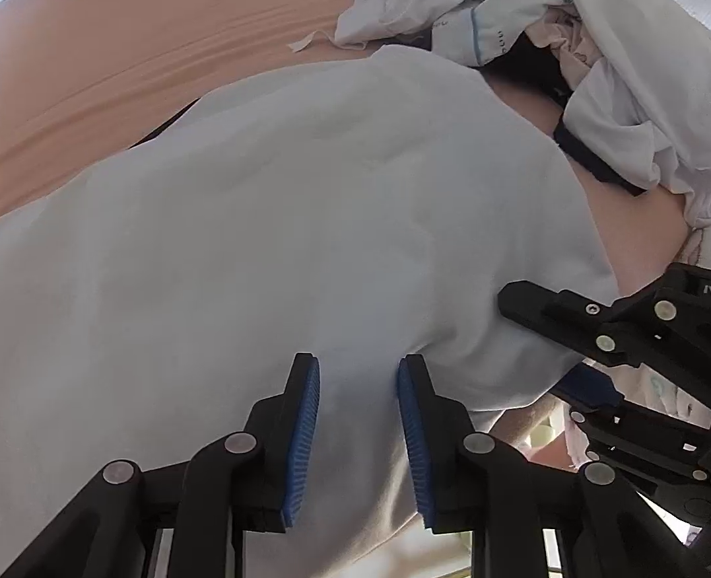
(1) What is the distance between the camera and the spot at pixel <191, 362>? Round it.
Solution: 0.12m
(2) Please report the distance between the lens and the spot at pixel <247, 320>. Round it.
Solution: 0.13m
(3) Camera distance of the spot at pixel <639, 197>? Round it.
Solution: 0.20m
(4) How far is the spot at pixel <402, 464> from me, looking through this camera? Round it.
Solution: 0.11m
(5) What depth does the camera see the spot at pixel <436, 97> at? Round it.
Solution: 0.15m
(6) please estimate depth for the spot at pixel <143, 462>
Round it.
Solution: 0.11m
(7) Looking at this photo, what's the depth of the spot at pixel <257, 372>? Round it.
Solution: 0.12m
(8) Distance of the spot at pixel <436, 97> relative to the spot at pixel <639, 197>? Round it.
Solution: 0.15m
